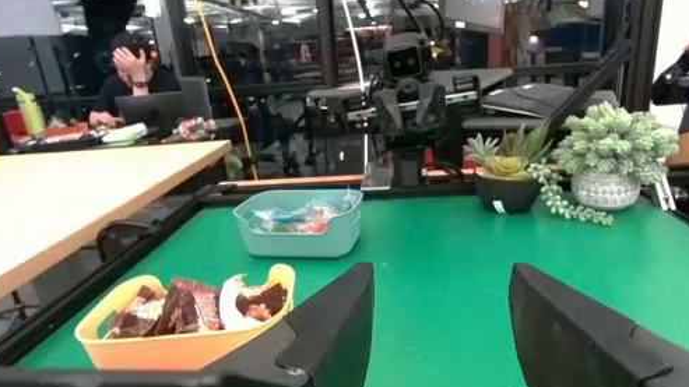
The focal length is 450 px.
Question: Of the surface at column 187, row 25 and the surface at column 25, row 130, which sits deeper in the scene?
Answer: The surface at column 187, row 25

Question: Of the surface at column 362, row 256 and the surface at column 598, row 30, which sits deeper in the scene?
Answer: The surface at column 598, row 30

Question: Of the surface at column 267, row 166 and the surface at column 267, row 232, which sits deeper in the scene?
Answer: The surface at column 267, row 166

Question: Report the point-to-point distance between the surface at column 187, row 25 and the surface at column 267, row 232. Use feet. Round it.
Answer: About 11ft

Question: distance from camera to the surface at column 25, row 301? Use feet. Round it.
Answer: About 2ft

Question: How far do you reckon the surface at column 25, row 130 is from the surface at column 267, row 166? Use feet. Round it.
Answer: About 5ft

